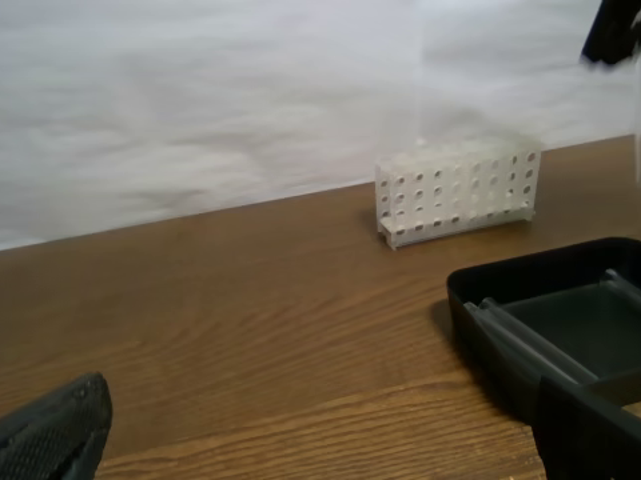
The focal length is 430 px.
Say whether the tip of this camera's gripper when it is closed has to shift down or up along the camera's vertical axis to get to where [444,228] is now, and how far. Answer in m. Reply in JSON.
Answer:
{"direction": "up", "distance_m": 0.049}

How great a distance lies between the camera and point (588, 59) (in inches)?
12.56

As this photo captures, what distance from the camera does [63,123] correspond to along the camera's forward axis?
1.758ft

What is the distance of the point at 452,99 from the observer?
630 mm

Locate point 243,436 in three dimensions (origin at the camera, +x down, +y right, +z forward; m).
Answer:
(0.134, -0.052, 0.293)

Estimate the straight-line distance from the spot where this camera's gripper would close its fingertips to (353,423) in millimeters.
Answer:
218

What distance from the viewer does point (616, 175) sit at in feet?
1.948

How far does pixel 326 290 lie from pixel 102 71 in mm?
380

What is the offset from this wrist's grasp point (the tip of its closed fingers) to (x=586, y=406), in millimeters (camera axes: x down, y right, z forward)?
(-6, 48, -19)

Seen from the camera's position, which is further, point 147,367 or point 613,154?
point 613,154

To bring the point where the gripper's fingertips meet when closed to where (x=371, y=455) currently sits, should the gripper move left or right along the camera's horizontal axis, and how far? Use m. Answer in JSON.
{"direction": "right", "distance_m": 0.033}

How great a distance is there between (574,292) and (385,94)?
1.186ft

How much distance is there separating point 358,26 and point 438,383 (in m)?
0.454

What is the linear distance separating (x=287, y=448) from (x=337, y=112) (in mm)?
451

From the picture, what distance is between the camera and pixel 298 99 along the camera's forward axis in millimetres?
585

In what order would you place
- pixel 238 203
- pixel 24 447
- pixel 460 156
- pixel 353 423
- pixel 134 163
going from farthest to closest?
pixel 238 203
pixel 134 163
pixel 460 156
pixel 353 423
pixel 24 447

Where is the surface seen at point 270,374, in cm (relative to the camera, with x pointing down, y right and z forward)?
(10.6, -4.0, 34.2)

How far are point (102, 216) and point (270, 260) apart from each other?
277mm

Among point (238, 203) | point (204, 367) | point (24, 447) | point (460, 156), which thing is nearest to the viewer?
point (24, 447)

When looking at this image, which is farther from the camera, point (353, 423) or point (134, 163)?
point (134, 163)

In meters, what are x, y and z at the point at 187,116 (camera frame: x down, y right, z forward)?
(-0.162, -0.174, 0.564)

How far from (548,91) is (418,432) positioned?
0.585 meters

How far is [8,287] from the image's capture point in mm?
504

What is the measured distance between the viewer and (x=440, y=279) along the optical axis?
0.428 meters

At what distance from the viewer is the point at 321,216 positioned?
577 mm

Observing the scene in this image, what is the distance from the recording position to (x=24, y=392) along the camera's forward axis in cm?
35.2

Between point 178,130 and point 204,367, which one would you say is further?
point 178,130
